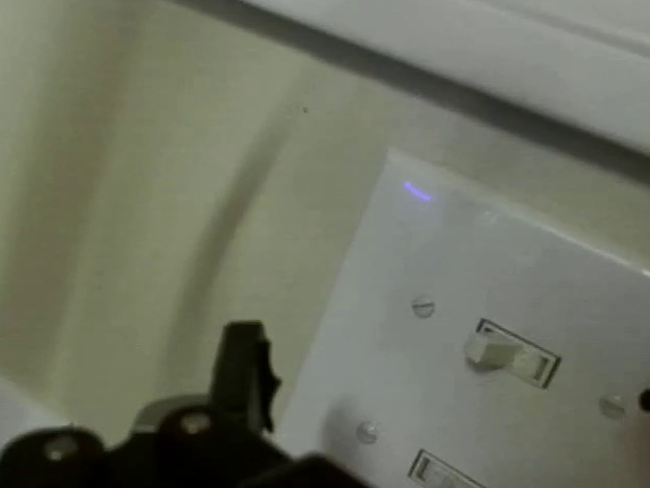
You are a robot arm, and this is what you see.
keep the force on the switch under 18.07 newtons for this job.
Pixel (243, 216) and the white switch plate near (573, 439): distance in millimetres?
129 millimetres
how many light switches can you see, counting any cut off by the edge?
two
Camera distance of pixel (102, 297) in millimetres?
293 millimetres
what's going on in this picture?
a dark gripper is near a wall with a pale plate of toggle light switches, seen at a tilt.
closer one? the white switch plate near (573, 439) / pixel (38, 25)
the white switch plate near (573, 439)
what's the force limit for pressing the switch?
the limit is 18.07 newtons.
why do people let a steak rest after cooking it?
resting helps the meat hold on to more of its juices when you cut it.
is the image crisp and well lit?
not really, it's dim and a bit soft.
